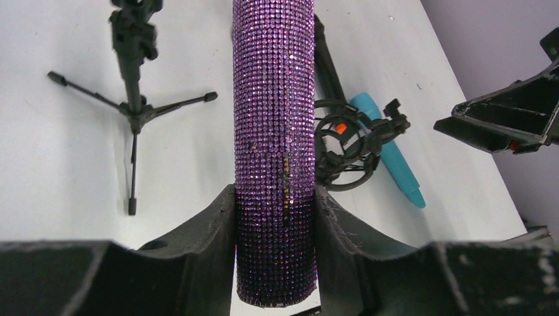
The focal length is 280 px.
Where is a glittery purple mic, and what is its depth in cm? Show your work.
Pixel: (272, 22)
Edge pixels: (235, 153), (314, 152)
Size in pixels = √((314 - 235)² + (153 - 152)²) = 79 px
Actual size ≈ 3.5 cm
Distance = focal length × actual size / size in pixels = 280 × 3.5 / 79 = 12.4 cm
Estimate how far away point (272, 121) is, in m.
0.120
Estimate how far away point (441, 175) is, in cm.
57.6
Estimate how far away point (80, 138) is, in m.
0.358
